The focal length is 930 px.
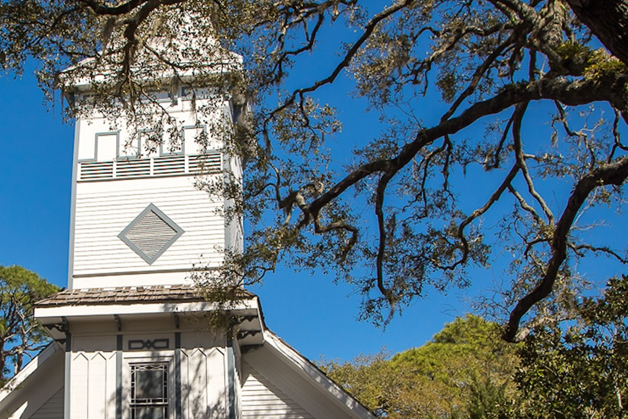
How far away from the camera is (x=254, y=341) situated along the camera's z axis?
19.3m

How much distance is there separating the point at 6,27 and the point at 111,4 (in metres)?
1.39

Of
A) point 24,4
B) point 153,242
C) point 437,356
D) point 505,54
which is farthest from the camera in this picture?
point 437,356

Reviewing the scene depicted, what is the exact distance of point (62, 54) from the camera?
1192cm

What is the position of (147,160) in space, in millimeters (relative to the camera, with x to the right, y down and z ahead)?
(-3552, -1058, 19782)

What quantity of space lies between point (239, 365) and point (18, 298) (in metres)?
18.4

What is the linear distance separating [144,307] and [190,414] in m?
2.21

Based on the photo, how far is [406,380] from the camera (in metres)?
35.5

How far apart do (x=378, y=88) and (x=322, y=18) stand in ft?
5.98

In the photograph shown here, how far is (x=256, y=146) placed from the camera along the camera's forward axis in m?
14.6

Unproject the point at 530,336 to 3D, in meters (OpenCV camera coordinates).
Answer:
(4.08, 2.49, 18.74)

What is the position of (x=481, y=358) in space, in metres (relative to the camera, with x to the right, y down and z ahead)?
(6.67, 6.11, 39.24)

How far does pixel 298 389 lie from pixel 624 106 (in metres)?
10.4

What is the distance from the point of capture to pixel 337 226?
15.1 m

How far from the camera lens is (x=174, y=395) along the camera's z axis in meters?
17.4

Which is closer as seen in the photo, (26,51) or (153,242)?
(26,51)

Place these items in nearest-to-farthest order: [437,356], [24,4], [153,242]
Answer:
[24,4]
[153,242]
[437,356]

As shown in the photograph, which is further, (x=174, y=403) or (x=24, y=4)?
(x=174, y=403)

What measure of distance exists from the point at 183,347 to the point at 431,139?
7652 mm

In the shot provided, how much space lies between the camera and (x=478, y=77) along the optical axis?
14.8 metres

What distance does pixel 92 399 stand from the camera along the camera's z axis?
17348 millimetres

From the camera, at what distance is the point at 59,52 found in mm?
11866
